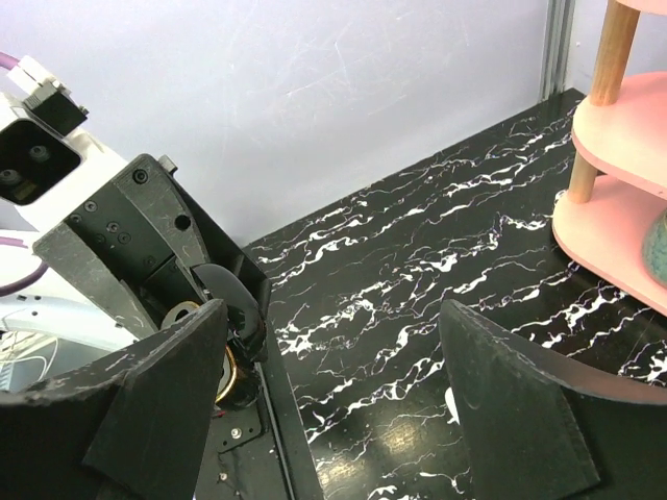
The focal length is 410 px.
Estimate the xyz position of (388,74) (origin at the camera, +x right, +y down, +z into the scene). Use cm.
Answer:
(8.6, -30.5, 68.9)

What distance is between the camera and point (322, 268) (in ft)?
2.30

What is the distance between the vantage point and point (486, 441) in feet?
0.34

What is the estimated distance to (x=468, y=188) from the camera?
71.3 cm

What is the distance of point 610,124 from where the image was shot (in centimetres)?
45.1

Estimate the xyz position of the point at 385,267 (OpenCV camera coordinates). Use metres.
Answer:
(0.077, 0.021, 0.664)

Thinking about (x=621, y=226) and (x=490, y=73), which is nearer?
(x=621, y=226)

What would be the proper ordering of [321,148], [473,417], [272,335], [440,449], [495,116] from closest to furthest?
[473,417] → [440,449] → [272,335] → [321,148] → [495,116]

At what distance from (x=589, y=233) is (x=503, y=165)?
213mm

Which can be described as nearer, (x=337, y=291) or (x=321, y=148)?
(x=337, y=291)

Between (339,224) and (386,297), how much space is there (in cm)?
18.5

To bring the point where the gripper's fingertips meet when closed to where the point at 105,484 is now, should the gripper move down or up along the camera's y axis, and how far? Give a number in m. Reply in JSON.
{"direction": "down", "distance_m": 0.022}

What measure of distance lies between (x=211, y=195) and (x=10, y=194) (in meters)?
0.55

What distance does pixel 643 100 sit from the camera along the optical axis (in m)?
0.46

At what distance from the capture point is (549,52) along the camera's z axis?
2.469ft

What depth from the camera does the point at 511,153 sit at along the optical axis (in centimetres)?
73.3

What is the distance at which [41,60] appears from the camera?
1.718ft

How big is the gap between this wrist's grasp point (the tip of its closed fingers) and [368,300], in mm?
492

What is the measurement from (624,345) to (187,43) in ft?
2.28

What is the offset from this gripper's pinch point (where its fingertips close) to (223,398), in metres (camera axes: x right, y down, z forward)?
(-0.042, 0.036, 0.006)

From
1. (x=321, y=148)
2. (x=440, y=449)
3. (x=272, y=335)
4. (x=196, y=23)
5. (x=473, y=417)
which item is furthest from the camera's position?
(x=321, y=148)

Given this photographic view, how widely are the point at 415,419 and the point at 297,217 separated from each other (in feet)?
1.51

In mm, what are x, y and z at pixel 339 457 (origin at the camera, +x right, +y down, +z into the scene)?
(2, 256, 511)

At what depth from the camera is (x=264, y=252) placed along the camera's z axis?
0.76 meters

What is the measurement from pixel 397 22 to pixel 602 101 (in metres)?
0.33

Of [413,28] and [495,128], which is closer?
[413,28]

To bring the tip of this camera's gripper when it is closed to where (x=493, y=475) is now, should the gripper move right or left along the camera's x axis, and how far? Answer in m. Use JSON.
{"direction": "right", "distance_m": 0.040}
